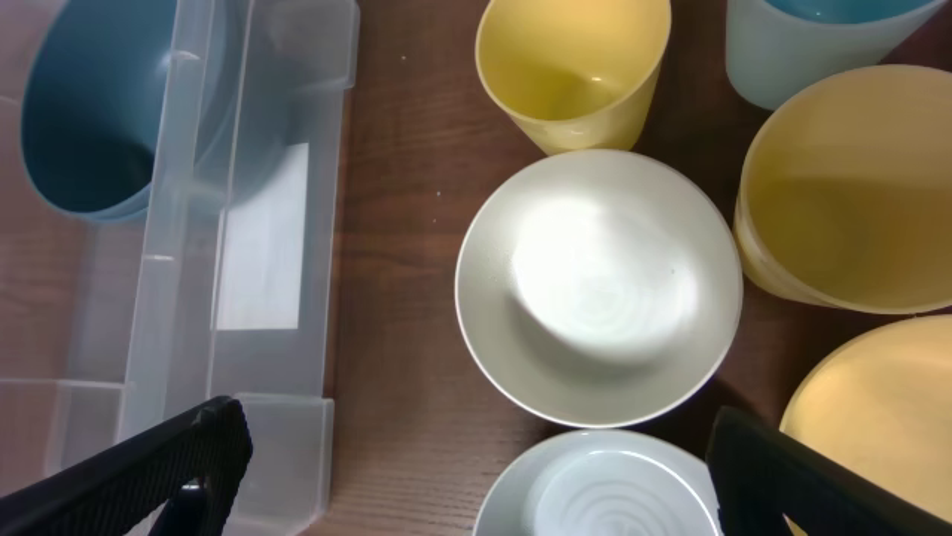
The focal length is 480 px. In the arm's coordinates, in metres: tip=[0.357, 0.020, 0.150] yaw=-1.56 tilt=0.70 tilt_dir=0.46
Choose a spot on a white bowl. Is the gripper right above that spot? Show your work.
White bowl: pixel (600, 288)
Going straight down, the gripper lands at: (571, 397)
Error right in the picture ≈ 0.013 m
Error up in the picture ≈ 0.052 m
Picture right, in the arm's axes = (cos(yaw), sin(yaw)) = (cos(-1.56), sin(-1.56)) = (0.011, -1.000)
Picture up, in the arm's axes = (-sin(yaw), cos(yaw)) = (1.000, 0.011)
Move = error right × picture right + error up × picture up = 0.013 × (0.011, -1.000) + 0.052 × (1.000, 0.011) = (0.052, -0.012) m
Goal = tip + move = (0.357, 0.020) + (0.052, -0.012) = (0.409, 0.008) m
Distance to move = √(0.052² + (-0.012)²) = 0.053 m
Lined up (within 0.02 m)? 0.053 ≥ 0.02, so no
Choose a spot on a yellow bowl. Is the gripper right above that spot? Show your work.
Yellow bowl: pixel (867, 414)
Going straight down, the gripper lands at: (571, 397)
Error right in the picture ≈ 0.119 m
Error up in the picture ≈ -0.005 m
Picture right, in the arm's axes = (cos(yaw), sin(yaw)) = (cos(-1.56), sin(-1.56)) = (0.011, -1.000)
Picture up, in the arm's axes = (-sin(yaw), cos(yaw)) = (1.000, 0.011)
Move = error right × picture right + error up × picture up = 0.119 × (0.011, -1.000) + (-0.005) × (1.000, 0.011) = (-0.004, -0.119) m
Goal = tip + move = (0.357, 0.020) + (-0.004, -0.119) = (0.353, -0.099) m
Distance to move = √((-0.004)² + (-0.119)²) = 0.119 m
Lined up (within 0.02 m)? 0.119 ≥ 0.02, so no
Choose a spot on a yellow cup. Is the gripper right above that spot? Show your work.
Yellow cup: pixel (570, 52)
Going straight down, the gripper lands at: (571, 397)
Error right in the picture ≈ 0.005 m
Error up in the picture ≈ 0.169 m
Picture right, in the arm's axes = (cos(yaw), sin(yaw)) = (cos(-1.56), sin(-1.56)) = (0.011, -1.000)
Picture up, in the arm's axes = (-sin(yaw), cos(yaw)) = (1.000, 0.011)
Move = error right × picture right + error up × picture up = 0.005 × (0.011, -1.000) + 0.169 × (1.000, 0.011) = (0.169, -0.003) m
Goal = tip + move = (0.357, 0.020) + (0.169, -0.003) = (0.526, 0.017) m
Distance to move = √(0.169² + (-0.003)²) = 0.169 m
Lined up (within 0.02 m)? 0.169 ≥ 0.02, so no
